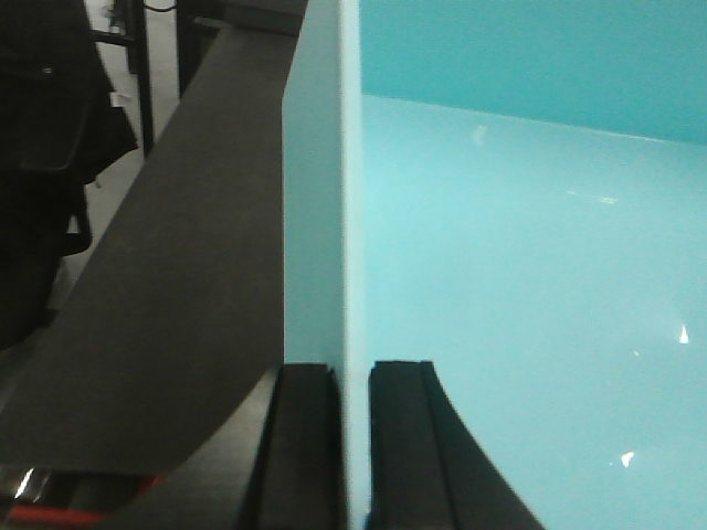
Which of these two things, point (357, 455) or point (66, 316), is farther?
point (66, 316)

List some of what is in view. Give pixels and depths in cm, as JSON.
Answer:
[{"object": "blue bin", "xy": [519, 287], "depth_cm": 23.4}]

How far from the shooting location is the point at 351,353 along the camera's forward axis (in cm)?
10.3

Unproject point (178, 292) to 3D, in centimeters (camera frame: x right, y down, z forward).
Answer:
(-17.3, 5.4, 58.3)

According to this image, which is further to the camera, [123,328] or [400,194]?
[123,328]

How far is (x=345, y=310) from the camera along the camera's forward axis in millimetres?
110

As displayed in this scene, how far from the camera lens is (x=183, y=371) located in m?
0.511

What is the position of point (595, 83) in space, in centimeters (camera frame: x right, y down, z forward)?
(11.7, -7.3, 25.1)

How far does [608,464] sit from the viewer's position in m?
0.218

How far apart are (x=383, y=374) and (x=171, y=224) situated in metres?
0.605

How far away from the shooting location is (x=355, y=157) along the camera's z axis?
0.386ft

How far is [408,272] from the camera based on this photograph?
0.755 ft

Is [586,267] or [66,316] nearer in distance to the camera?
[586,267]

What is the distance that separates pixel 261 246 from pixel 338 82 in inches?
21.91

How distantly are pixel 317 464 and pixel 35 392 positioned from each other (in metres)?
0.473

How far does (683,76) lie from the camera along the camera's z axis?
0.841 feet

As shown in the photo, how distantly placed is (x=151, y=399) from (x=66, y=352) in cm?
9.5

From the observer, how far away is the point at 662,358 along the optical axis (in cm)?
24.5
